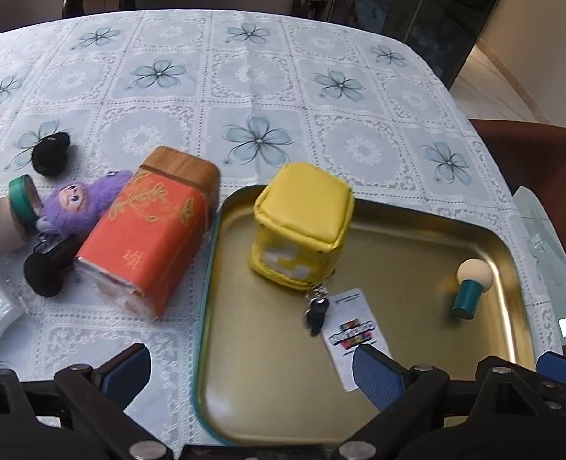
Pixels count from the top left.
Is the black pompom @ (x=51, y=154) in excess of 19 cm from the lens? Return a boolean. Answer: true
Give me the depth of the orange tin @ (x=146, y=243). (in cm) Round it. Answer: ~22 cm
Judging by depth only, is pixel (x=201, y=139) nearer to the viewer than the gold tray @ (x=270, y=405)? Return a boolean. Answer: false
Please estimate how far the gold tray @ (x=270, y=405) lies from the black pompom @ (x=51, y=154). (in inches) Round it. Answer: ~12 in
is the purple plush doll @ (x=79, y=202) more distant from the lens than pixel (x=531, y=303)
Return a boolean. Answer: false
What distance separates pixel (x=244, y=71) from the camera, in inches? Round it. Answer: ~18 in
